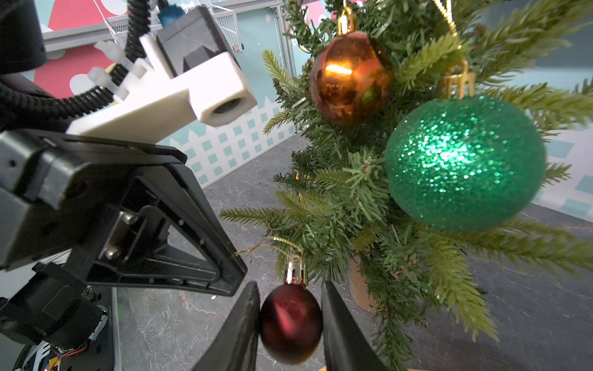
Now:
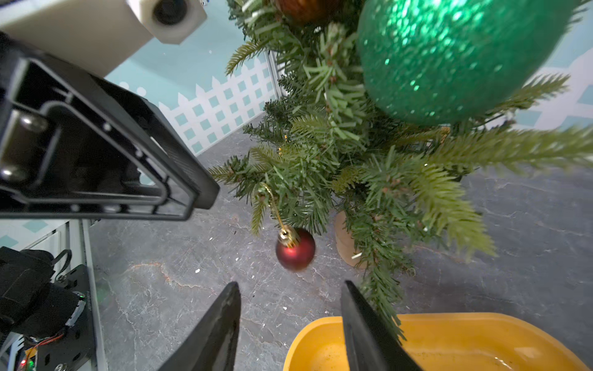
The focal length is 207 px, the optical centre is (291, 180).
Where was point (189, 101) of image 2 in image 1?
[215, 130]
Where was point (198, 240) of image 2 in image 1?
hidden
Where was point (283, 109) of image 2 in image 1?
[309, 160]
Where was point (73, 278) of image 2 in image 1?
[97, 291]
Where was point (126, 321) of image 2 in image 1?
[143, 341]
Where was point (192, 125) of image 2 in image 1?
[216, 151]
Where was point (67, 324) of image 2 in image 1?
[90, 337]
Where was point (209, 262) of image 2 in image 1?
hidden
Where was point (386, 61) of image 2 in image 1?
[408, 188]
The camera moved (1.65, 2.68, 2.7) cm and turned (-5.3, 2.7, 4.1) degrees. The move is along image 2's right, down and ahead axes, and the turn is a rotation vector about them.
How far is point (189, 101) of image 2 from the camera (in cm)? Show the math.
Same point in image 1: (215, 130)
Lens distortion: small, but non-square pixels can throw off triangulation
Depth by eye ≈ 65.6 cm
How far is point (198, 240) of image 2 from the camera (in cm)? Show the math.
Same point in image 1: hidden, so can't triangulate
Depth by eye ≈ 41.2 cm
